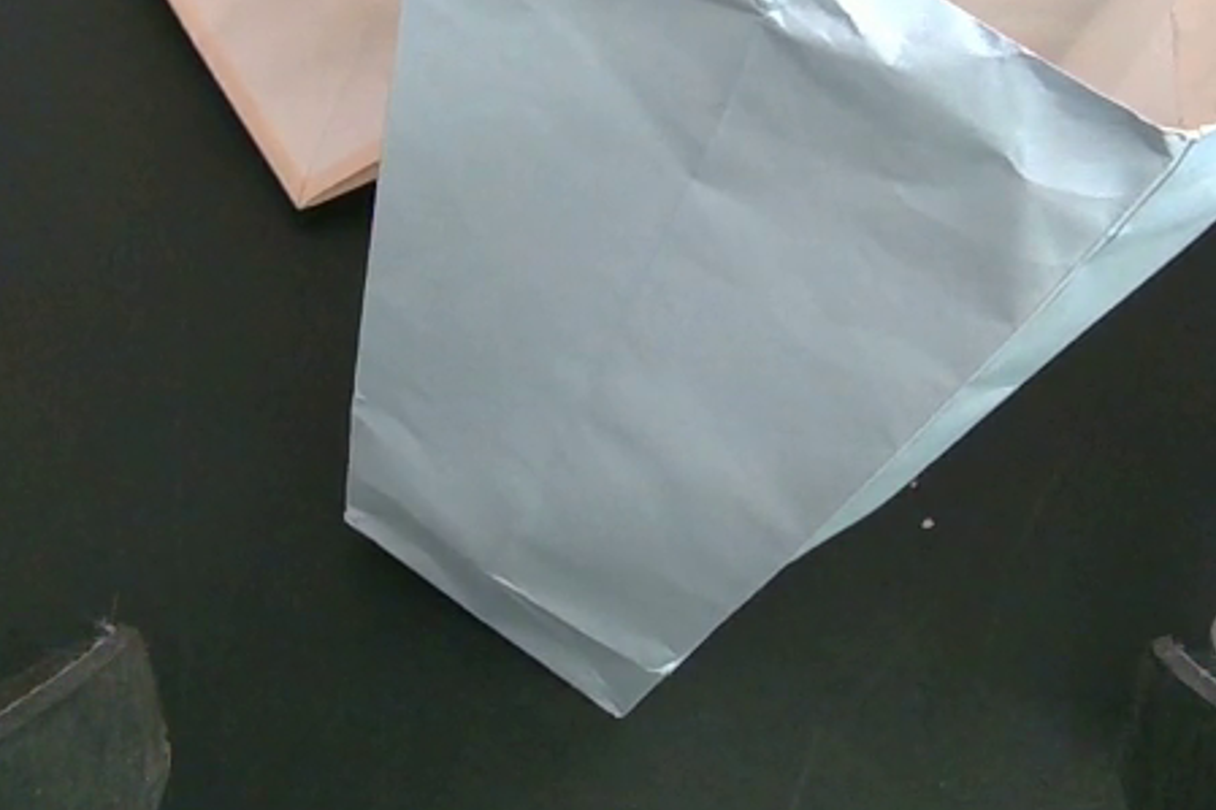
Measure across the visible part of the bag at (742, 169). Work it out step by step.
Actual size: about 13.7 cm
Opposite edges: (390, 124), (1204, 228)
Apparent size = sqrt((1204 - 390)^2 + (228 - 124)^2) = 821 px
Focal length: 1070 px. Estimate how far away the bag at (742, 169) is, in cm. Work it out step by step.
Depth = focal length * actual size / apparent size = 1070 * 13.7 / 821 = 17.9 cm
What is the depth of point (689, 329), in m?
0.196
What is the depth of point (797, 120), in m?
0.153
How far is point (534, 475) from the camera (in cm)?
25.9
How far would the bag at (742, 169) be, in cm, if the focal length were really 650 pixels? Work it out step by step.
Depth = focal length * actual size / apparent size = 650 * 13.7 / 821 = 10.8 cm
